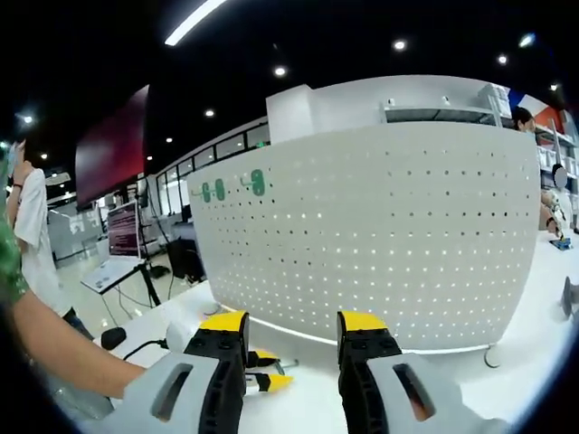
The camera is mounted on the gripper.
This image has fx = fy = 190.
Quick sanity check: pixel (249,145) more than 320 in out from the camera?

No.

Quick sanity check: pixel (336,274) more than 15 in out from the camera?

No.

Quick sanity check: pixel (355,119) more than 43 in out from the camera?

Yes.

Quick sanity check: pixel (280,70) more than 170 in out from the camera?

No.

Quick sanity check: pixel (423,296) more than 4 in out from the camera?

Yes.

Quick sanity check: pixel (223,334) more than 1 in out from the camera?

Yes.

